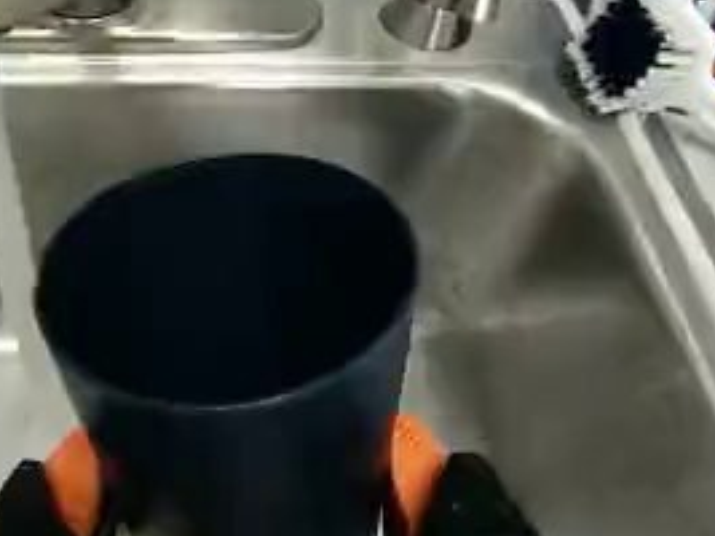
[request] Quick one: depth of pixel <416, 448>?
[a] 52.1cm
[b] 16.4cm
[c] 29.3cm
[d] 92.9cm
[reply] b
[request] Tell me which of pixel <448, 400> and pixel <593, 435> is more distant from the lens.
[a] pixel <593, 435>
[b] pixel <448, 400>
[reply] b
[request] camera to pixel <451, 427> distance pls
[a] 47.0cm
[b] 84.1cm
[reply] a
[request] What's the distance between pixel <178, 54> and pixel <416, 448>?
[a] 88.3cm
[b] 163.7cm
[c] 25.7cm
[d] 47.6cm
[reply] c
[request] Tell me how far into the scene pixel <178, 54> sits, measured from the camera.
[a] 33.4cm
[b] 23.1cm
[c] 16.0cm
[reply] a
